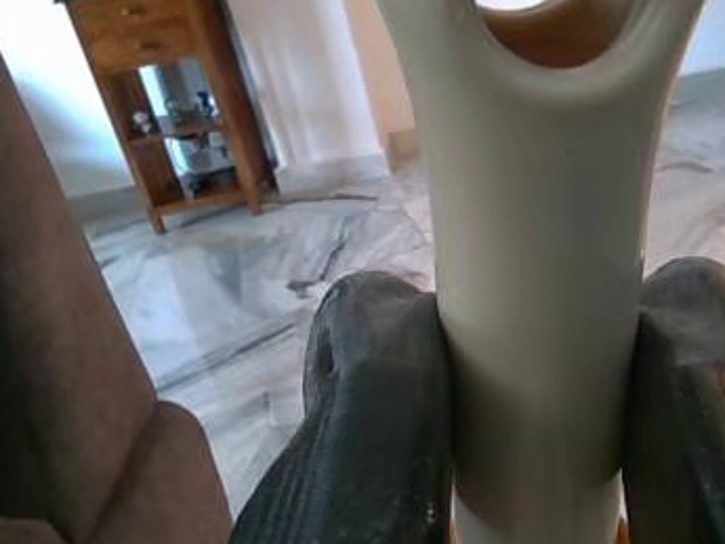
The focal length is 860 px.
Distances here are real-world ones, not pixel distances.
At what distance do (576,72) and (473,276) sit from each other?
0.86 inches

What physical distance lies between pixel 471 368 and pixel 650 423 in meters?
0.018

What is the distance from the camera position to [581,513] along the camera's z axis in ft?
0.301

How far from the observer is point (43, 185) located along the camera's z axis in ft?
2.457

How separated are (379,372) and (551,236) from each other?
0.063 feet

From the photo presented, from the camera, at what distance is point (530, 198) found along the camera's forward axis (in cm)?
7.0

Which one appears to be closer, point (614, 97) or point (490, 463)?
point (614, 97)

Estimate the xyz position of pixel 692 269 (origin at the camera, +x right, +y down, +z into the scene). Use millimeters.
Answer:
(39, 0, 97)

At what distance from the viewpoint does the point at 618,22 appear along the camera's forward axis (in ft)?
0.228

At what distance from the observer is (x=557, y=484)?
0.088 metres

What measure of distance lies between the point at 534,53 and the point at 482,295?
0.076ft

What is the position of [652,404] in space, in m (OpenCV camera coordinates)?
(0.026, 0.012, 0.074)

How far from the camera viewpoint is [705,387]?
69mm

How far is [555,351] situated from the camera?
0.078 meters

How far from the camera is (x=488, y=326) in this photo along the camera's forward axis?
0.080 m

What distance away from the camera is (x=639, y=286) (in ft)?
0.265

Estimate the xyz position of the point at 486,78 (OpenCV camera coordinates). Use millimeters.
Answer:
(10, -15, 65)
